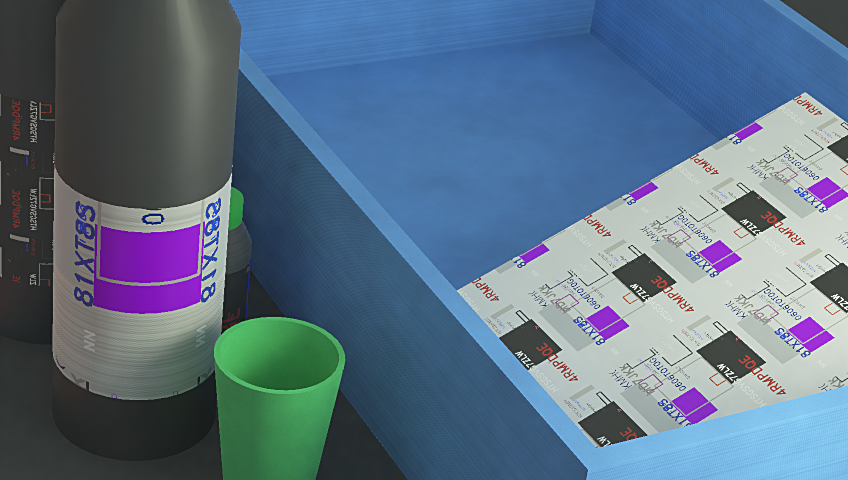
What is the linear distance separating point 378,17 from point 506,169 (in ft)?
0.576

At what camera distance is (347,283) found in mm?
1030

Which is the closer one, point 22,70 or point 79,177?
point 79,177

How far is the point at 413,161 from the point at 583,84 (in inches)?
7.51

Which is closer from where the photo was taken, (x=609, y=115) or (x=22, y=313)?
(x=22, y=313)

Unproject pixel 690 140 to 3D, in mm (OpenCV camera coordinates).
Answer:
(192, -72, 1358)

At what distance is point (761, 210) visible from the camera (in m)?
1.084

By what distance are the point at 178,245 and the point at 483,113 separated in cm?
47.1

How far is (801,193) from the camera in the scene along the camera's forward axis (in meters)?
1.088

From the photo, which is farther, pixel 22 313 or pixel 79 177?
pixel 22 313

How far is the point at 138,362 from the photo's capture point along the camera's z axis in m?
0.956

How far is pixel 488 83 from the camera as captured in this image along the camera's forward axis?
1.399 m

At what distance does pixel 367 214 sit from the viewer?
0.995m

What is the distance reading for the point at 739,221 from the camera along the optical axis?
1.080 m

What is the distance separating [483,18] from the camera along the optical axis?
1435mm

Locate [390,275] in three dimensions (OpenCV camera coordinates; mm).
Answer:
(-17, 18, 980)

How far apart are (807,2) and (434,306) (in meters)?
0.770
